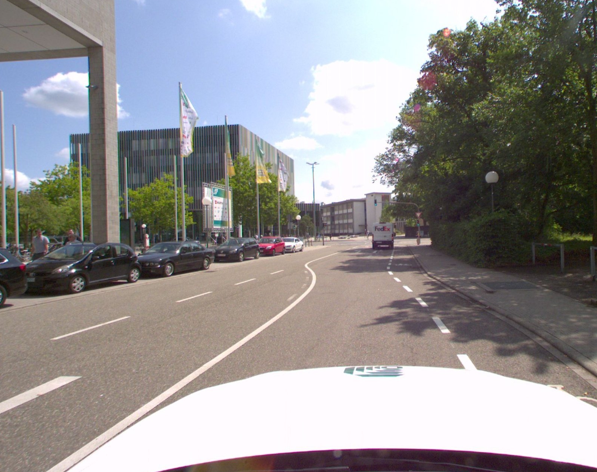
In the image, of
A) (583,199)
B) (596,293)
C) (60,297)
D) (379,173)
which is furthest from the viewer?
(379,173)

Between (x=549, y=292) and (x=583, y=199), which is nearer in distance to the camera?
(x=549, y=292)

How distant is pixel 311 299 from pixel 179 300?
319cm

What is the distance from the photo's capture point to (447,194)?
19284 millimetres

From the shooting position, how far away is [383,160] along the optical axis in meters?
35.5

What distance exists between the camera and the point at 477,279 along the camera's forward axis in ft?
32.7

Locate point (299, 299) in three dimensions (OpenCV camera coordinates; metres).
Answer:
(0.12, 1.46, 8.60)

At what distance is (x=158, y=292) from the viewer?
36.9 feet

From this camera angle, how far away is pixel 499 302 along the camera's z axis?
6675 millimetres

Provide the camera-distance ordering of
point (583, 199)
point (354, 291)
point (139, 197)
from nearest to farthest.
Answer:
point (354, 291) < point (583, 199) < point (139, 197)

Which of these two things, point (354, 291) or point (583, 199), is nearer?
point (354, 291)

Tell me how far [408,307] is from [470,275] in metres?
5.07

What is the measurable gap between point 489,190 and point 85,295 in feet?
65.1

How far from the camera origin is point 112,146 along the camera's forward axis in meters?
16.4

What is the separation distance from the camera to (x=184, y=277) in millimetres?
15732

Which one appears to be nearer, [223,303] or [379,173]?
[223,303]

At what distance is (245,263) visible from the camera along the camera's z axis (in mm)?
22579

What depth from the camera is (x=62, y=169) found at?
58.5 meters

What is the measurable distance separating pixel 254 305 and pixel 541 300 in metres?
5.98

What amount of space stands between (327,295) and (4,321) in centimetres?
640

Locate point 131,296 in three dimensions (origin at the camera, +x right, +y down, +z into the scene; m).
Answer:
(-4.31, 1.59, 10.86)

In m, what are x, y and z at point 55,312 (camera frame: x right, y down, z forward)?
(-4.99, 1.60, 8.91)

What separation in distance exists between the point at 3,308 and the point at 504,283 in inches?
483
